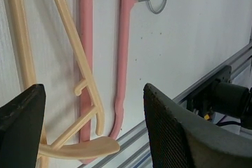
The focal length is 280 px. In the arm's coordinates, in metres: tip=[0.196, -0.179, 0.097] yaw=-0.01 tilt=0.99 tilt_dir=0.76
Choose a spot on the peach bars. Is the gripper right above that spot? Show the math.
Peach bars: pixel (23, 27)
Spot straight below the gripper: (9, 62)
Error right in the image: about 0.012 m
Error up in the image: about 0.026 m
Image right, in the arm's axes = (cos(yaw), sin(yaw)) = (cos(-0.01), sin(-0.01)) = (1.000, -0.010)
Image up, in the arm's axes = (-sin(yaw), cos(yaw)) = (0.010, 1.000)
Move = error right * image right + error up * image up = 0.012 * (1.000, -0.010) + 0.026 * (0.010, 1.000) = (0.012, 0.026) m
New position = tip + move = (0.196, -0.179) + (0.012, 0.026) = (0.208, -0.153) m
Distance to move = sqrt(0.012^2 + 0.026^2) = 0.029 m
Lined up (within 0.02 m)? 0.029 >= 0.02, so no
